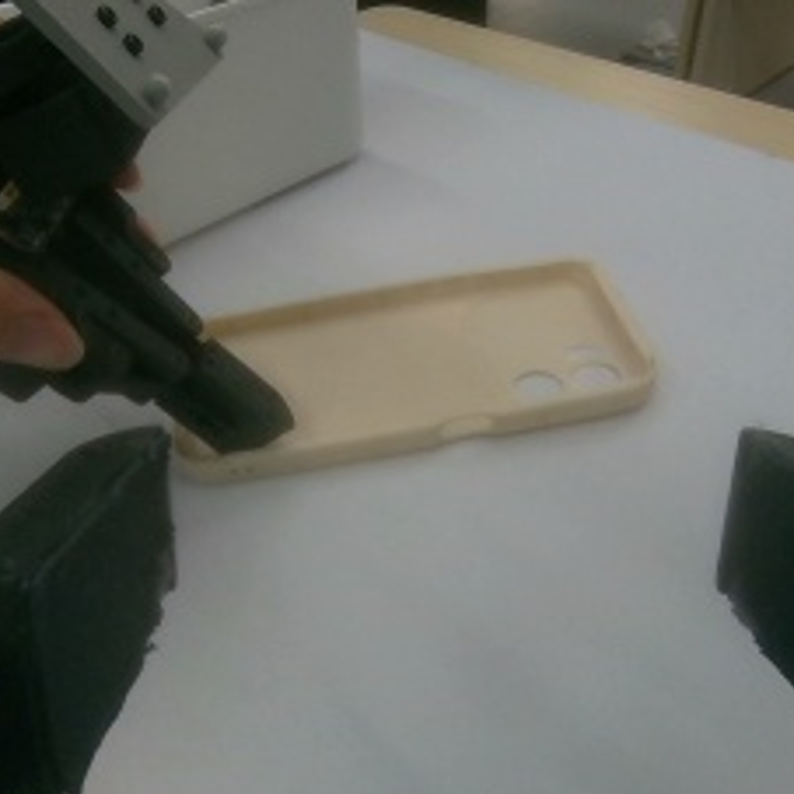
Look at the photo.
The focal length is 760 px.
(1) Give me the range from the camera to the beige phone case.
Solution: Depth: 286 mm.
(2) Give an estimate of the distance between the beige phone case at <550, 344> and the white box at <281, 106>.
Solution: Approximately 174 mm.
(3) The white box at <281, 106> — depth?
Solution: 352 mm or so.
